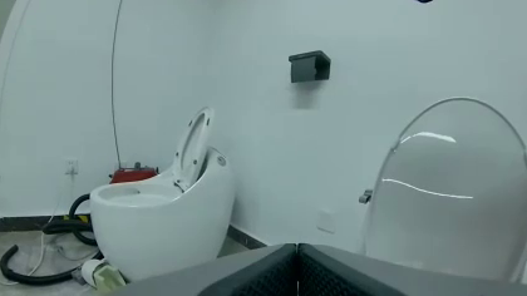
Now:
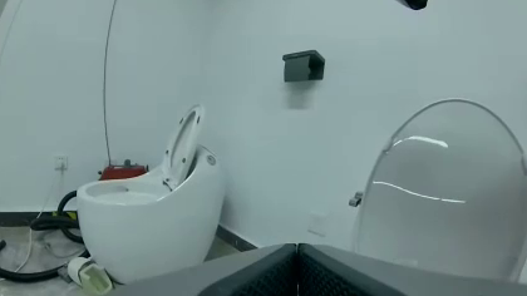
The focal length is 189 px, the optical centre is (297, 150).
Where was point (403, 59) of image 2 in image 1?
[408, 57]
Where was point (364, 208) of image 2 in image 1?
[374, 205]
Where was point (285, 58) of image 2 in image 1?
[291, 59]
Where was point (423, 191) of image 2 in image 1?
[430, 187]
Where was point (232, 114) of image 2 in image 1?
[240, 115]
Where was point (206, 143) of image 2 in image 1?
[216, 145]
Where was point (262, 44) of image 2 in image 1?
[268, 45]
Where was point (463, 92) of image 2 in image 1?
[469, 88]
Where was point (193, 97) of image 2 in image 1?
[200, 99]
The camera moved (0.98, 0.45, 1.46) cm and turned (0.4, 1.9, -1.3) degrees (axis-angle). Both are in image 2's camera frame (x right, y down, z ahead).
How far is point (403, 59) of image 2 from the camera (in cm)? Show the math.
In image 1: (408, 57)
Lens distortion: too large to triangulate
Depth by eye ≈ 70.4 cm
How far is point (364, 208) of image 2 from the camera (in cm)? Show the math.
In image 1: (374, 205)
Lens distortion: too large to triangulate
Depth by eye ≈ 41.2 cm
